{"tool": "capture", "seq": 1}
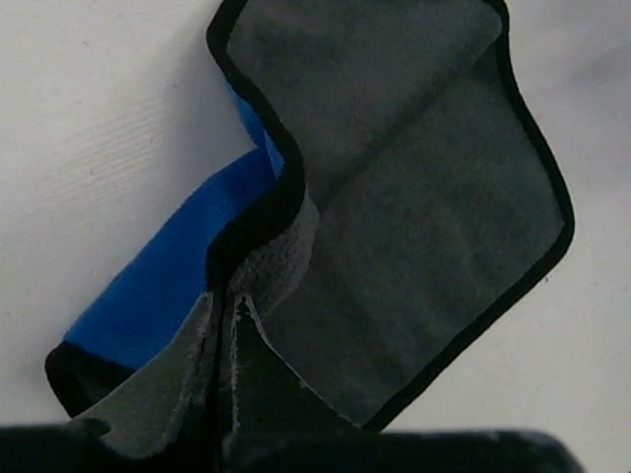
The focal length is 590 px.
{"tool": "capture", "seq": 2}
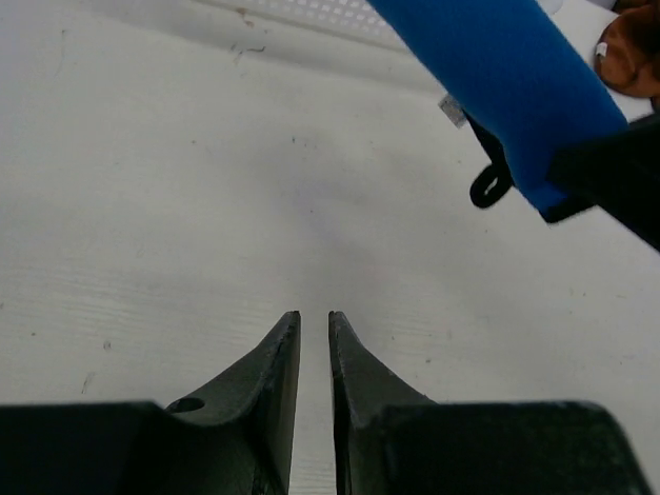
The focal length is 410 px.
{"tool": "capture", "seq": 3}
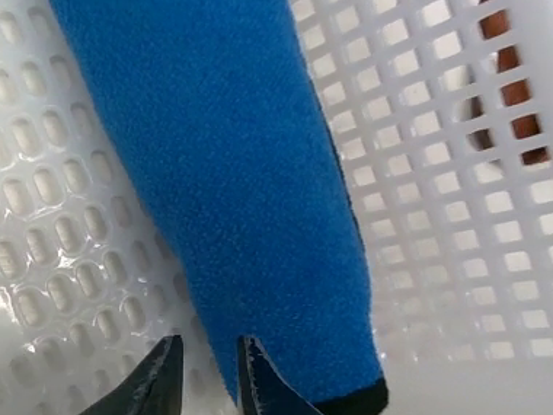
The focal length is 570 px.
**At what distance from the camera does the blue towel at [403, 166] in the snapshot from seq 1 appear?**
The blue towel at [403, 166] in the snapshot from seq 1 sits about 31.6 centimeters away.

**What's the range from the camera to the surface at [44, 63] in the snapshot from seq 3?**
The surface at [44, 63] in the snapshot from seq 3 sits about 17.1 centimeters away.

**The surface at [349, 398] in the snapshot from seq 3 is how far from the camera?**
15.5 centimeters, roughly.

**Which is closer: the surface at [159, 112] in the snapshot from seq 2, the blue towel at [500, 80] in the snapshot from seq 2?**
That's the blue towel at [500, 80] in the snapshot from seq 2.

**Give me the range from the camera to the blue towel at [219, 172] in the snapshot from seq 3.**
The blue towel at [219, 172] in the snapshot from seq 3 sits about 15.6 centimeters away.

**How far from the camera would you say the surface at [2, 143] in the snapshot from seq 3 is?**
Around 16.0 centimeters.

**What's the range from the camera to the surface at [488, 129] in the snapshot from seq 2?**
Depth: 19.3 centimeters.

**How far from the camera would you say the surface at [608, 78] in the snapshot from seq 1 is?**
Its depth is about 38.9 centimeters.

